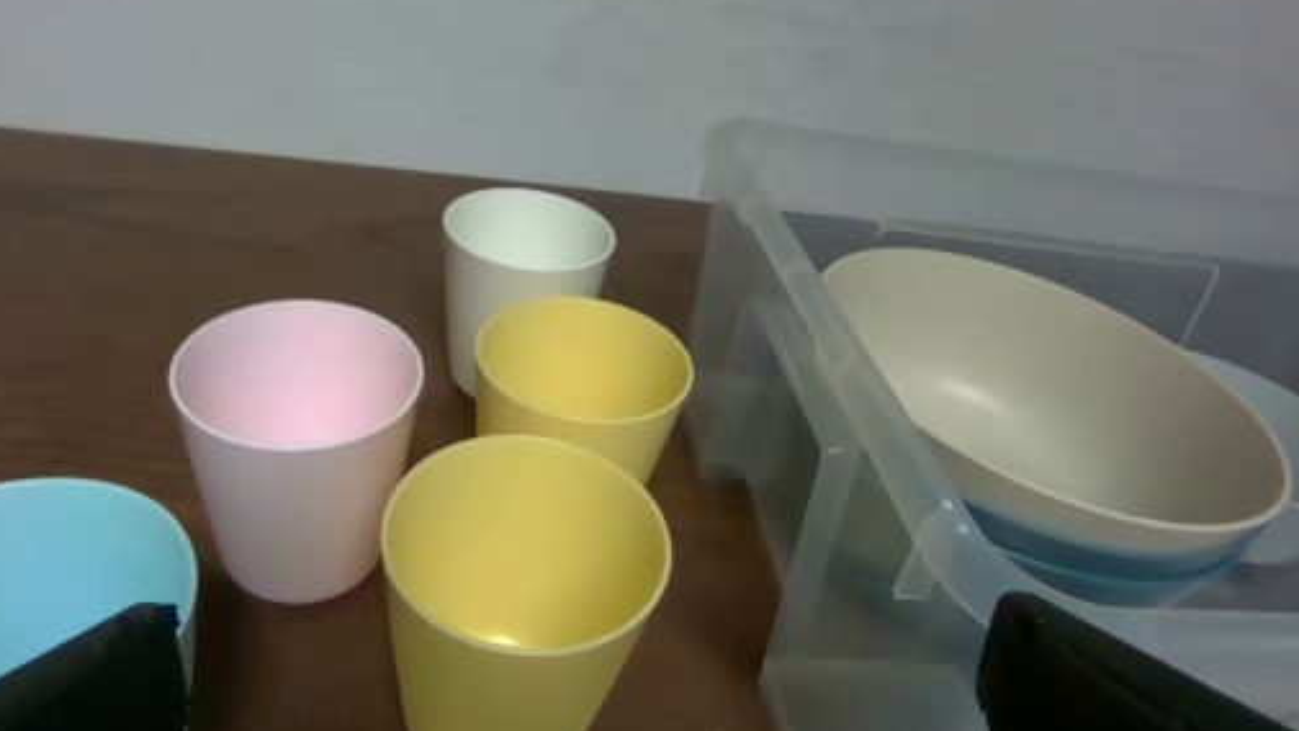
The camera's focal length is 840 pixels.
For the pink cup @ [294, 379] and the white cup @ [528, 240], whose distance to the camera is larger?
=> The white cup
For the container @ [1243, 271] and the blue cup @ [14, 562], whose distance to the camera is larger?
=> The container
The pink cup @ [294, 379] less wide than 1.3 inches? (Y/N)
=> N
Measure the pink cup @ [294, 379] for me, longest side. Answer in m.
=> Approximately 0.100 meters
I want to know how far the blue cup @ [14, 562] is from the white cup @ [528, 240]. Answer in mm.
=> Approximately 242 millimeters
